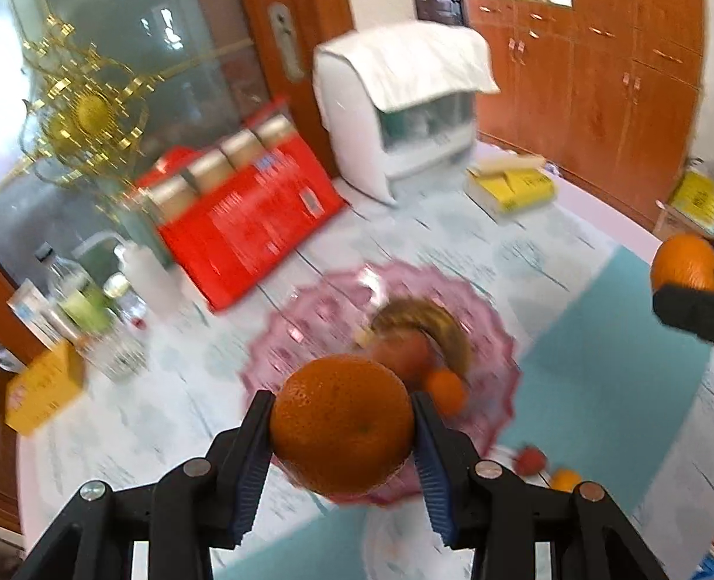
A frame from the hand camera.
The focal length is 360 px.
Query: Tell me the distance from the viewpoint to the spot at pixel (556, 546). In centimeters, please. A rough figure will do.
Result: 6 cm.
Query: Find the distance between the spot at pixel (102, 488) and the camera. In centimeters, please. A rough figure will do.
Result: 6 cm.
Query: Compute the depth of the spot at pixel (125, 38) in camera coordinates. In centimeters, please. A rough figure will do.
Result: 37 cm.
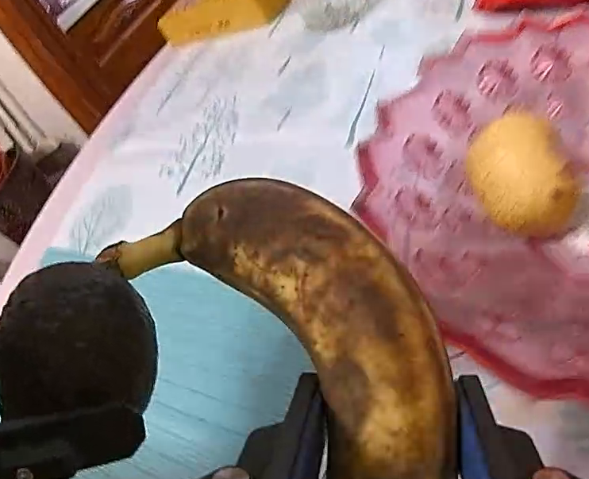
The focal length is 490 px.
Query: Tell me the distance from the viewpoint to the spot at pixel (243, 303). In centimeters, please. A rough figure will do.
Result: 34 cm.
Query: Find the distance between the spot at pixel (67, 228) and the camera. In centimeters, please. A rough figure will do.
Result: 51 cm.
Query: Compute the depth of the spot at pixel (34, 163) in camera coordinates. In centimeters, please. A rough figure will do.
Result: 140 cm.
